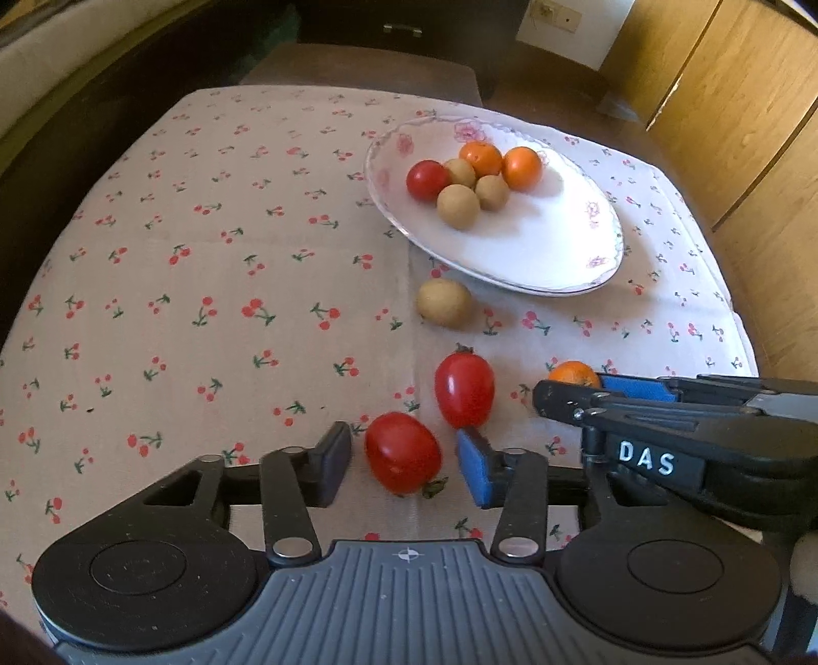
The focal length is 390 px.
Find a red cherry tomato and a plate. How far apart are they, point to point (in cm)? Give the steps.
Red cherry tomato: pixel (464, 377), depth ≈ 17.0 cm
Plate: pixel (555, 241), depth ≈ 25.2 cm
Gap in the image plane ≈ 11.9 cm
Depth gap = 25.2 − 17.0 = 8.2 cm
Total distance = √(gap in the image plane² + depth gap²) = √(11.9² + 8.2²) = 14.5 cm
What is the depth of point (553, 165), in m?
0.274
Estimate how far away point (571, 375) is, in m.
0.184
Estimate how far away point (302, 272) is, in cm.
20.8
